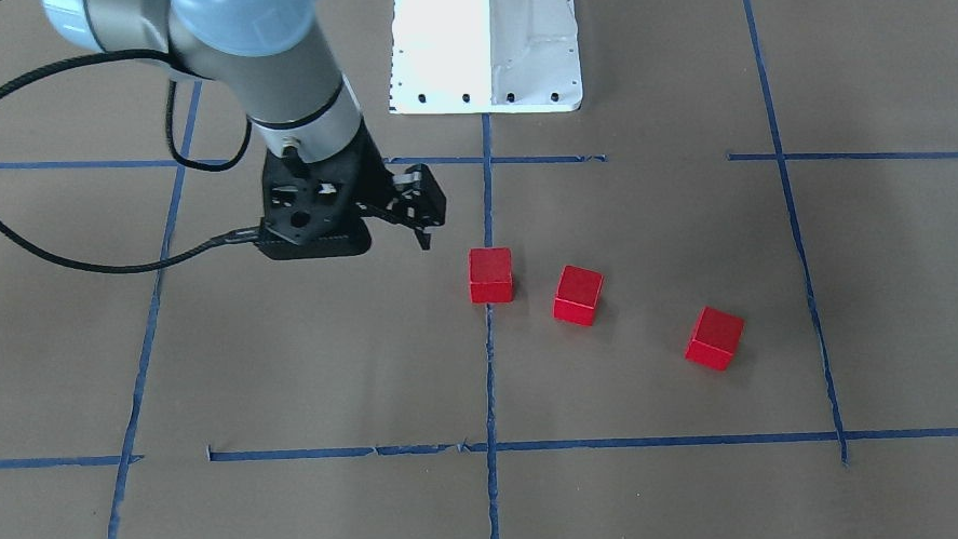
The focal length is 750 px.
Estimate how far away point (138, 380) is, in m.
0.848
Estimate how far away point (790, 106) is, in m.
1.062
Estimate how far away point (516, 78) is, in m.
1.031
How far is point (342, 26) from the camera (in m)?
1.078
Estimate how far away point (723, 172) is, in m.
1.008
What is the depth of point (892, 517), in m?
0.818
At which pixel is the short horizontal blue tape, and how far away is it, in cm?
(57, 460), 80.9 cm
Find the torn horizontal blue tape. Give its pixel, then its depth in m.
(292, 454), 0.820 m
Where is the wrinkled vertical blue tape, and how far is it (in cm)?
(787, 196), 99.7 cm
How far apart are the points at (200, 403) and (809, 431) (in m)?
0.695
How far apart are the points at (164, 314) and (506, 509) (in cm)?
46.7
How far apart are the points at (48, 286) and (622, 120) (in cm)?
75.4
